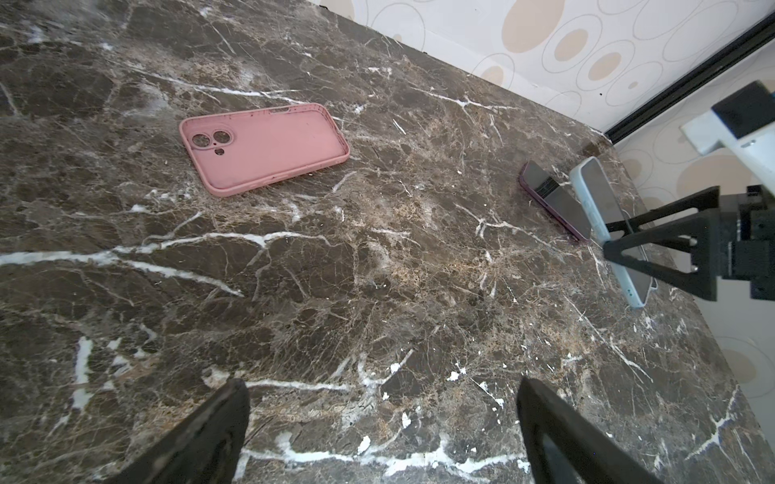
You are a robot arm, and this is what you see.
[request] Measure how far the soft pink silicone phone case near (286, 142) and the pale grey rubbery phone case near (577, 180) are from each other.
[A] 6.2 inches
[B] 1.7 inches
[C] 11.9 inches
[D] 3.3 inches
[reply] C
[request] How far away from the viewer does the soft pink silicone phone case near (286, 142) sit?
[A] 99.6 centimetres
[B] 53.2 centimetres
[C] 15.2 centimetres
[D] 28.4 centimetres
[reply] D
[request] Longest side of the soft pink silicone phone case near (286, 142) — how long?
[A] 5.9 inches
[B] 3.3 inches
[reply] A
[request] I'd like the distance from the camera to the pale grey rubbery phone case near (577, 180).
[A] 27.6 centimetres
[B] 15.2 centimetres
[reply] A
